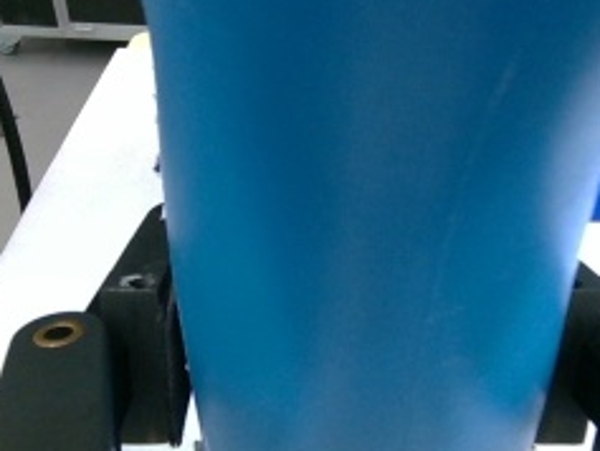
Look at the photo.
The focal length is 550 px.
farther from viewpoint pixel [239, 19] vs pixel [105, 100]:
pixel [105, 100]
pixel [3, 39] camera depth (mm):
1755
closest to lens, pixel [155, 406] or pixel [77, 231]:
pixel [155, 406]
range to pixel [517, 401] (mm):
69
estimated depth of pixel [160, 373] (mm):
75
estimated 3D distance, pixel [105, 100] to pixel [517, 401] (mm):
373
